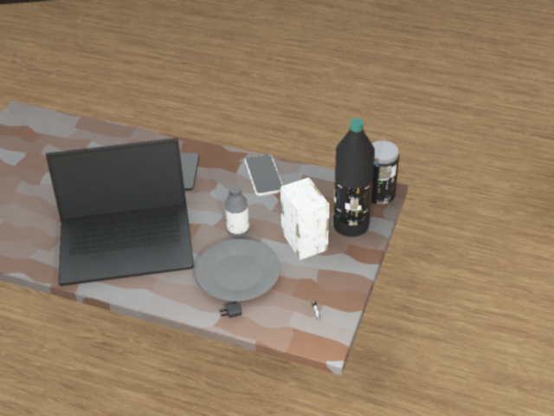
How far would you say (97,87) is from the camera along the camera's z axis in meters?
3.99

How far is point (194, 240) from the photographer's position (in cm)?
198.9

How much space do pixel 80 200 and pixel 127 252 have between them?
0.18m

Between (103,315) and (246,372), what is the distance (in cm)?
57.4

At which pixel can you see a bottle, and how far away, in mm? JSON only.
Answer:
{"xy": [353, 181], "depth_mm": 1867}

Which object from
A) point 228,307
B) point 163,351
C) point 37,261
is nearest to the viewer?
point 228,307

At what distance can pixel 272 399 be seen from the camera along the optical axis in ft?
8.77

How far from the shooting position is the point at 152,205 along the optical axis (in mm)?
2043

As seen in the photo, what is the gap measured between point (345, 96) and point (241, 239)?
6.755ft

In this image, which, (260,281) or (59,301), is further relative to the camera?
(59,301)

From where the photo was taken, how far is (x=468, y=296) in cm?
297.4

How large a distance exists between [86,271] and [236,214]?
1.218 feet

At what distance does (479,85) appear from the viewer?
12.917 feet

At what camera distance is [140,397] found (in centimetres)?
269.0

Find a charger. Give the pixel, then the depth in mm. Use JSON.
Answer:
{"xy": [232, 310], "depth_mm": 1802}

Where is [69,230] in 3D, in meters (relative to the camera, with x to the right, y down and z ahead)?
(-0.504, 0.054, 2.007)

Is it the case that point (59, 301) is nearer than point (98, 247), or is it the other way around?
point (98, 247)

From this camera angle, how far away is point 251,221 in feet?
6.67

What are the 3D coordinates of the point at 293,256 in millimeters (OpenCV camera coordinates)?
(40, 113, 1944)
